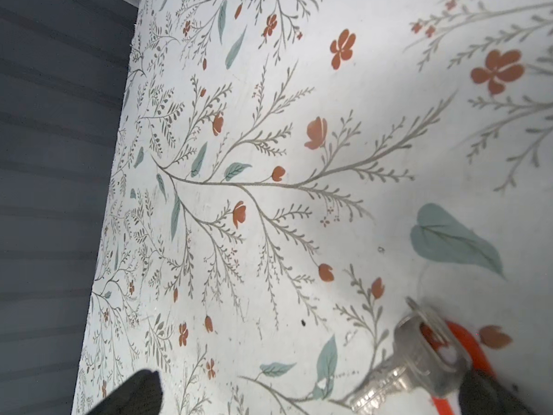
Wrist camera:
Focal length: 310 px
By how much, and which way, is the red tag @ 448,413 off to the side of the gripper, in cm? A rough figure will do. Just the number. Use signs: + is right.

5

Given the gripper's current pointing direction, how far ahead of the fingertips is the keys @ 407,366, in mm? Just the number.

14

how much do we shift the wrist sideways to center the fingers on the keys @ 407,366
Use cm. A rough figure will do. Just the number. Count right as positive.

4

